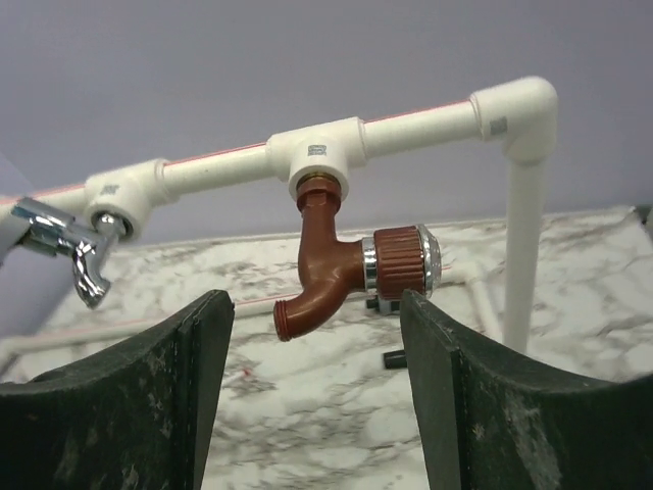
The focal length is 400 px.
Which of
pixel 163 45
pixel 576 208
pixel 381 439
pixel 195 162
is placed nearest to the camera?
pixel 195 162

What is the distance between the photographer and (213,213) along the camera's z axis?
84.3cm

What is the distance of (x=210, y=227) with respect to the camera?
871 mm

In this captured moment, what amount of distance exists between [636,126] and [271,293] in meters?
0.63

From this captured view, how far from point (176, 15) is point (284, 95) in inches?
7.33

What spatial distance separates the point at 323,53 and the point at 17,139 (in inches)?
25.65

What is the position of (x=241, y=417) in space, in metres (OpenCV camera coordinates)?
(-0.124, 0.238, 0.559)

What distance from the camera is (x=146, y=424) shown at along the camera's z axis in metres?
0.08

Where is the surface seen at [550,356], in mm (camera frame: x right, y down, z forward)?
(287, 142, 516)

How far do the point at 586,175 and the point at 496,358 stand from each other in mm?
698

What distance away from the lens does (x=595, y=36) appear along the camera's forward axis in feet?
1.68

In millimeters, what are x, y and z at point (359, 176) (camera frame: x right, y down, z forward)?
(54, -128, 716)

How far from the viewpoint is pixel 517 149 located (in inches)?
10.31

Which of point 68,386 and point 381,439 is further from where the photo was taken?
point 381,439

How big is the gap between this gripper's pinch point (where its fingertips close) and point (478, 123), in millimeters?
175

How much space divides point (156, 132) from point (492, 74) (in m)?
0.57

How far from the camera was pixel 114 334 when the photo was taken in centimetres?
73.1

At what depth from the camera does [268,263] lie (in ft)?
2.57

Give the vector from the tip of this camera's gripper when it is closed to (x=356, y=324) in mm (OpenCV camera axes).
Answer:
(48, 100, 479)

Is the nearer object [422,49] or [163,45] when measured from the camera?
[422,49]

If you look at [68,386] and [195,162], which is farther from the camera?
[195,162]

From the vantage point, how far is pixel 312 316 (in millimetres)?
184

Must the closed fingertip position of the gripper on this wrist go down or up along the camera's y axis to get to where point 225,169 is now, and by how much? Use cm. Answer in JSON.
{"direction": "up", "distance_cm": 7.4}

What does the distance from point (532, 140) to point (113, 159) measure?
77.8 cm

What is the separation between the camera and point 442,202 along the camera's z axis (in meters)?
0.73

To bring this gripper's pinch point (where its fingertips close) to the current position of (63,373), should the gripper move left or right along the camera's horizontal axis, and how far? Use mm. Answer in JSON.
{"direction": "left", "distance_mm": 45}

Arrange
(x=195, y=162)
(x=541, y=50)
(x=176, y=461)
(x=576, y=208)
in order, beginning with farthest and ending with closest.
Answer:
1. (x=576, y=208)
2. (x=541, y=50)
3. (x=195, y=162)
4. (x=176, y=461)
